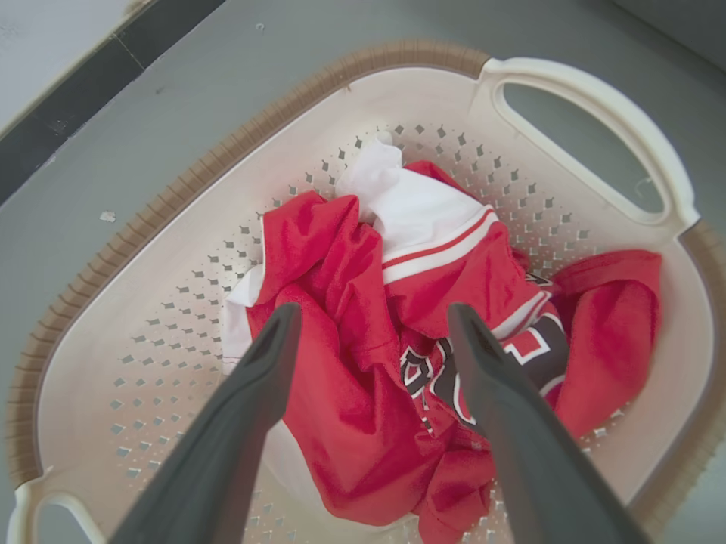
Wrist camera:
the spot at (55, 269) vs the spot at (284, 130) nearer = The spot at (284, 130)
measured depth of the spot at (571, 192) = 17.6 cm
the basket at pixel (148, 302) camera distance = 19.9 cm
